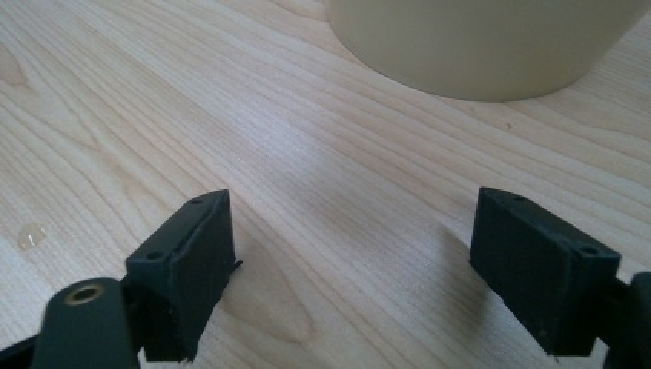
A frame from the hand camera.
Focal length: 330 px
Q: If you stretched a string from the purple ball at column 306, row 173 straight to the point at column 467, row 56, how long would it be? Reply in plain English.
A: I can't find the purple ball in this picture.
Q: At what distance from the camera does the point at column 114, row 82 appear? Reply in plain English.
A: 0.141 metres or so.
Q: depth of the small droplet at column 31, row 234
Reply in plain English.
A: About 0.107 metres.
Q: Judging by depth only, is the point at column 103, row 20 nearer to the viewer than the point at column 424, row 134? Return a boolean.
A: false
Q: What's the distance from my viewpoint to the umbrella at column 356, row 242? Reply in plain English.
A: I don't see the umbrella anywhere in the frame.
